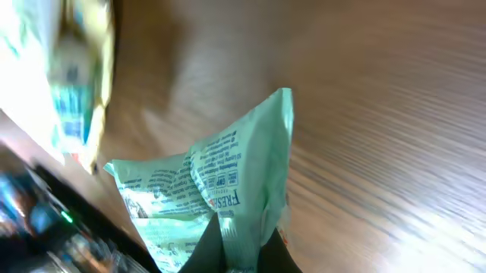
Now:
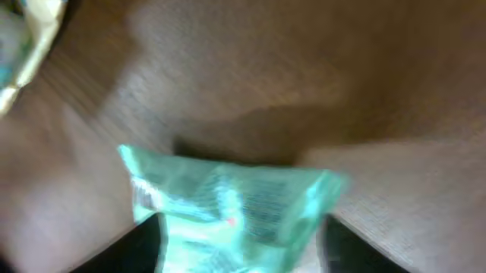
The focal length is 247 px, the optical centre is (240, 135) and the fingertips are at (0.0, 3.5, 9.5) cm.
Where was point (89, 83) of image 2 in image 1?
[153, 81]
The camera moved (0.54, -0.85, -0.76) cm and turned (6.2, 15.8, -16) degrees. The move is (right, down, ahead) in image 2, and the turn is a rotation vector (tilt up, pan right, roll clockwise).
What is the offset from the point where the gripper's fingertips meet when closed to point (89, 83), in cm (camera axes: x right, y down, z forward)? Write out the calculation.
Match in image 1: (153, 81)
Lens distortion: small
Corrected for the turn = (153, 81) rotated by (-6.2, -15.8, 16) degrees = (88, 68)
Disparity in y = 68 - 83 = -15 px
Pixels from centre = 68 - 135 = -67 px
Depth = (focal length × move down - pixels from centre × move ahead) / disparity = (247 × (-0.85) - (-67) × (-0.76)) / (-15) = (-209.95 - 50.92) / (-15) = -260.87 / (-15) = 17.4 cm
Right of the camera ≈ -10.8 cm
Down from the camera ≈ -3.7 cm
Offset = (right, down, depth) - fingertips = (-10.8, -3.7, 17.4) - (0.0, 3.5, 9.5) = (-10.8, -7.2, 7.9) cm
Would closing now pinch that exact spot? no
